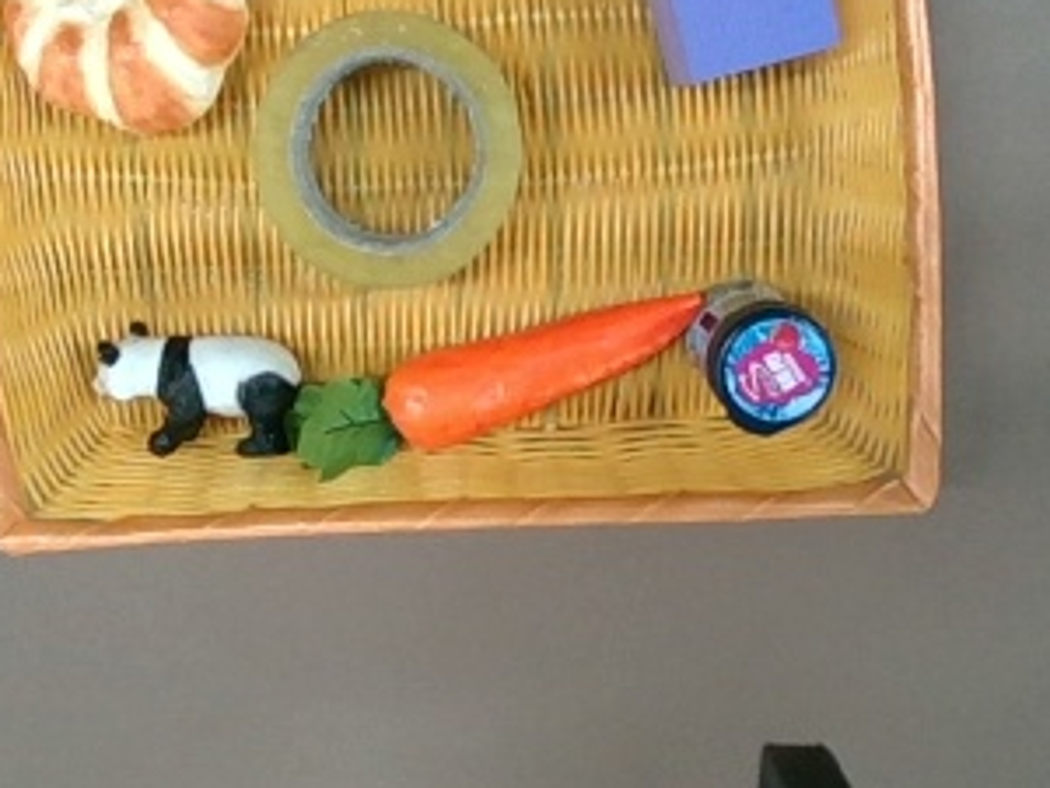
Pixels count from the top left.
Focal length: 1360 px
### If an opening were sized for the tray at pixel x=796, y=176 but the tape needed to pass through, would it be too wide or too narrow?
too wide

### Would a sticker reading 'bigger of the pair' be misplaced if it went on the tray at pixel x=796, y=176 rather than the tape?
no

